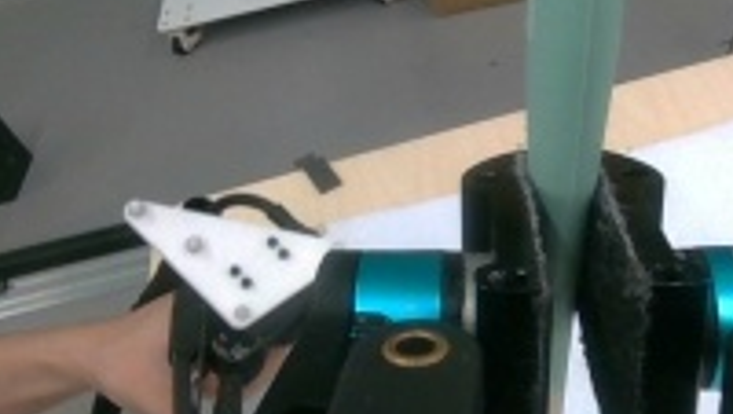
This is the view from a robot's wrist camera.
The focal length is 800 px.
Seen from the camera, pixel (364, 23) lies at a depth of 2.03 meters.
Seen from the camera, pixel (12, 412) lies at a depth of 0.47 meters.
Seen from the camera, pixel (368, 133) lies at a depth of 1.72 meters.
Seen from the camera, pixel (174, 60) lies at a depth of 2.12 meters.
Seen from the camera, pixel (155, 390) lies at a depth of 0.42 meters.
